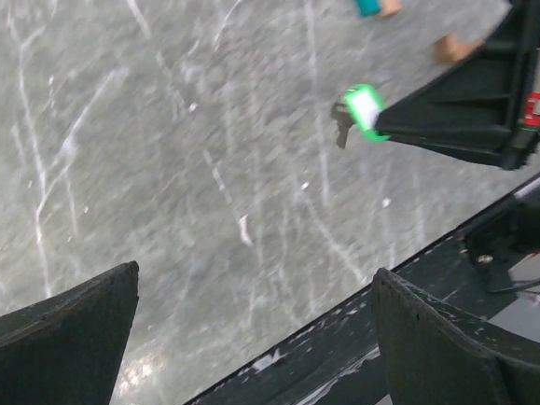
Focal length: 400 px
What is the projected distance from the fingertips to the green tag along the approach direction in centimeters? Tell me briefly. About 15.8 centimetres, forward only.
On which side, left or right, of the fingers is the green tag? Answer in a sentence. I'd say right.
